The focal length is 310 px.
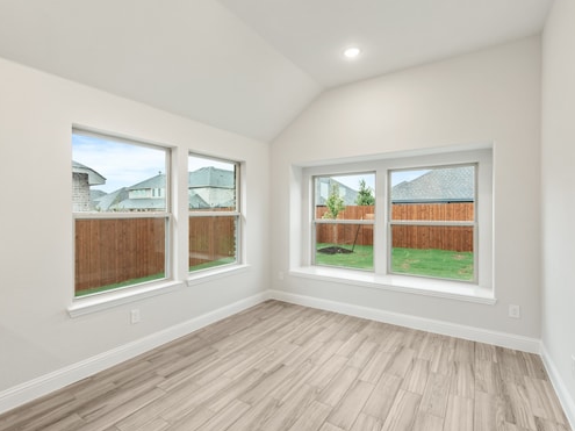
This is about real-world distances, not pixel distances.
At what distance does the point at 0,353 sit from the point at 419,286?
3.91 m

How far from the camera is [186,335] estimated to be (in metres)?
3.31

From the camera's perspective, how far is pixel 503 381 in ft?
8.65

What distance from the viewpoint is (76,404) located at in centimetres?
208

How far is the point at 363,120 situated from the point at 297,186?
135 centimetres

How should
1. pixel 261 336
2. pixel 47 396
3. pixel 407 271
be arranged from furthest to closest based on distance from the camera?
pixel 407 271 → pixel 261 336 → pixel 47 396

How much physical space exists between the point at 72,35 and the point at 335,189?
3.56 m

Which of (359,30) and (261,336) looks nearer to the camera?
(359,30)

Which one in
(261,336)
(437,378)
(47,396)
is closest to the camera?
(47,396)

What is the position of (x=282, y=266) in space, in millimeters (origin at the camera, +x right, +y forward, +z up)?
(-89, 4636, -753)

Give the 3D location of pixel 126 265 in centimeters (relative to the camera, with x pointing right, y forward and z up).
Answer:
(-157, 291, -48)

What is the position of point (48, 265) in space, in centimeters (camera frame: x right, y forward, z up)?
(-180, 221, -37)

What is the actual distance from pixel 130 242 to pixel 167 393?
4.62 ft

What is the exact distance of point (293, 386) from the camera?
2465mm

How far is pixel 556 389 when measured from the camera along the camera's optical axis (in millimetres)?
2465

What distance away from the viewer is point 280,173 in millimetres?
4614

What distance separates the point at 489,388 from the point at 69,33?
4044mm

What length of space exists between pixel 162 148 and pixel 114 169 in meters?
0.58

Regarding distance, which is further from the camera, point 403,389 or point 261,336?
point 261,336

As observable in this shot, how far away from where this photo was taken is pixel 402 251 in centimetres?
424

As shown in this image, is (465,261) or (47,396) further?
(465,261)

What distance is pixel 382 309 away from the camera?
391cm

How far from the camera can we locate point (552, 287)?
2.67 metres
